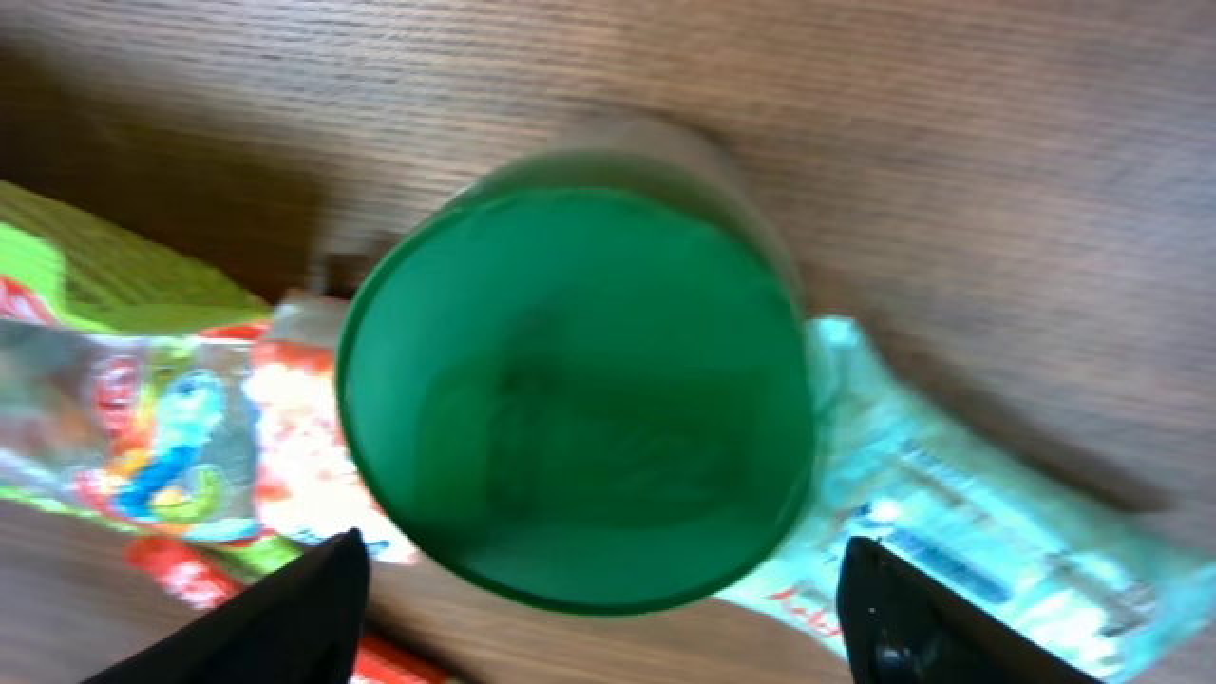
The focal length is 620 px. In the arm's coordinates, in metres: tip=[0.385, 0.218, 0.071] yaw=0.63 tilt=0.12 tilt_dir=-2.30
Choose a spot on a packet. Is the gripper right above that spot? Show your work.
Packet: at (1083, 580)
Where the gripper would land: (601, 566)
Offset right in the image: about 0.107 m
Offset up in the image: about -0.040 m
Image right, in the arm's axes = (cos(yaw), sin(yaw)) = (cos(0.63), sin(0.63)) = (0.808, 0.589)
Image up, in the arm's axes = (-sin(yaw), cos(yaw)) = (-0.589, 0.808)
Move = offset right * image right + offset up * image up = 0.107 * (0.808, 0.589) + (-0.040) * (-0.589, 0.808) = (0.110, 0.031) m
Target = tip + move = (0.385, 0.218) + (0.110, 0.031) = (0.495, 0.249) m
Distance to move = sqrt(0.110^2 + 0.031^2) = 0.114 m
Lined up (within 0.02 m)? 0.114 >= 0.02, so no
